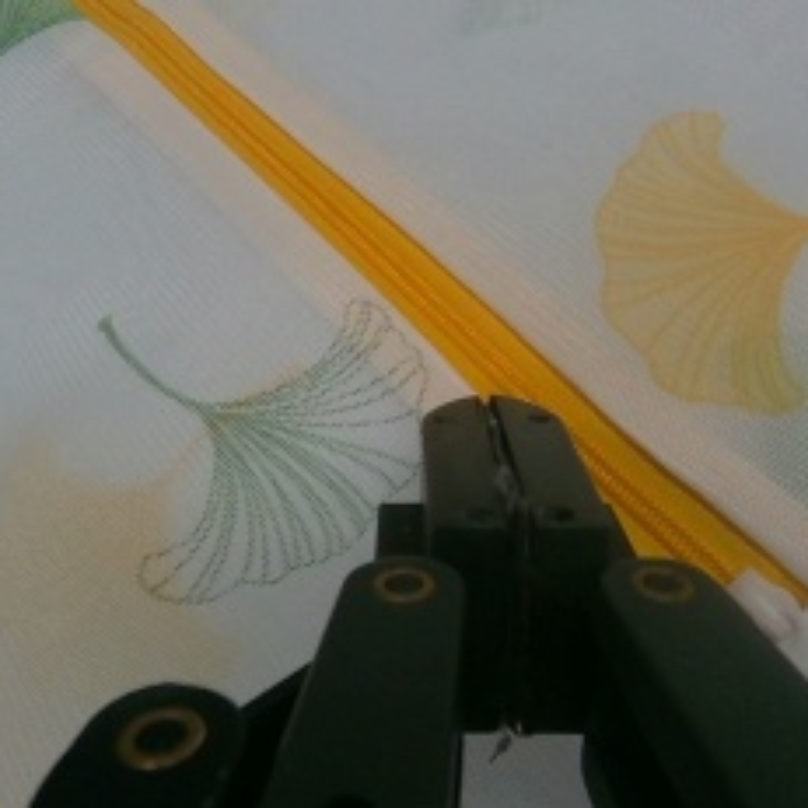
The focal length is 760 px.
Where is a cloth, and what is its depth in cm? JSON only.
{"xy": [208, 351], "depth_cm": 12.6}
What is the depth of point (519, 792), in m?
0.080
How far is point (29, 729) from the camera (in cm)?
10.4
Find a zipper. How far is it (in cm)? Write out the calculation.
Position in the image: (383, 264)
Edge pixels: (416, 330), (460, 280)
Apparent size = √((460 − 416)² + (330 − 280)²) = 67 px
Actual size ≈ 1.1 cm
Depth = focal length × actual size / apparent size = 760 × 1.1 / 67 = 12.5 cm
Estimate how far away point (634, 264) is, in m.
0.118
